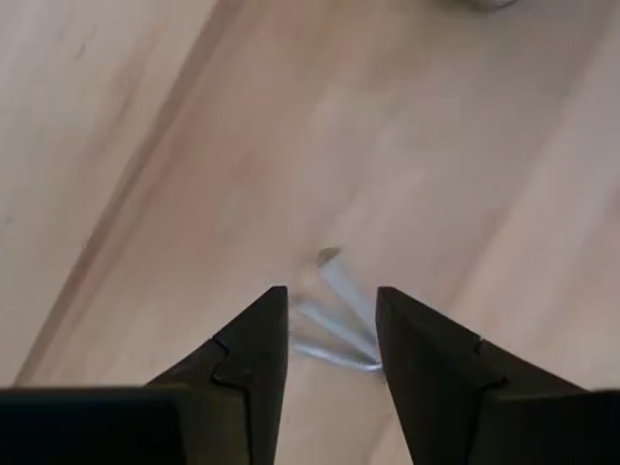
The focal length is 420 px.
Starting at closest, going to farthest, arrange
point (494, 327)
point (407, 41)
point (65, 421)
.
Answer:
point (65, 421) → point (407, 41) → point (494, 327)

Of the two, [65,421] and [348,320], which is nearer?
[65,421]

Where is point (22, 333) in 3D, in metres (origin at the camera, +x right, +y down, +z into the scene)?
(-0.093, 0.033, 0.131)

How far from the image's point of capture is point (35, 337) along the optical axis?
132mm

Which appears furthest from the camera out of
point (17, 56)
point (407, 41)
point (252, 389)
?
point (407, 41)

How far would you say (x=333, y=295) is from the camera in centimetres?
16.5

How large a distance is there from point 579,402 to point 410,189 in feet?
0.435

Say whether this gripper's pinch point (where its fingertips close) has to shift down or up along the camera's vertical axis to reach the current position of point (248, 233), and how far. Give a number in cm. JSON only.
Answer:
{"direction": "up", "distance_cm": 2.0}

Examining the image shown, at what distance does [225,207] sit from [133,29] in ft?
0.207

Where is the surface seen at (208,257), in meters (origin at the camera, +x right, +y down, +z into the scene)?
(-0.036, 0.009, 0.147)

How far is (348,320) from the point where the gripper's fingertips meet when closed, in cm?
6.1

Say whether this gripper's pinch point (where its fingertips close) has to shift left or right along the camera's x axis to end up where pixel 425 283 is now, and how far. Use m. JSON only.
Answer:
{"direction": "right", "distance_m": 0.042}

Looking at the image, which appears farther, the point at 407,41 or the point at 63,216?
the point at 407,41

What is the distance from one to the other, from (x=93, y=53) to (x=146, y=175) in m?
0.040

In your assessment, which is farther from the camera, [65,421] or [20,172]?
[20,172]

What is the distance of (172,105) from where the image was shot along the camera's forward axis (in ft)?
0.447

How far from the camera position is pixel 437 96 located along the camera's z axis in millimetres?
166

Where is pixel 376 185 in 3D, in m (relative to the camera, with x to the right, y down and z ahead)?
(0.025, -0.018, 0.163)

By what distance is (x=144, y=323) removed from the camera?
0.143 meters

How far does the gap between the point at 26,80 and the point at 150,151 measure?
0.040 m

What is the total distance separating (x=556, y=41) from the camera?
0.180m

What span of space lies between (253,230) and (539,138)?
131mm

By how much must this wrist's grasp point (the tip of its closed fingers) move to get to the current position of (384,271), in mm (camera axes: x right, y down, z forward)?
(23, -4, 60)

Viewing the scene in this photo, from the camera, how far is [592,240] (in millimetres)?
204

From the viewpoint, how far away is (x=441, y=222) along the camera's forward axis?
0.573 feet

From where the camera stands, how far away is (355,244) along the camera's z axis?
0.164 meters

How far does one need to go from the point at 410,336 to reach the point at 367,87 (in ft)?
0.345
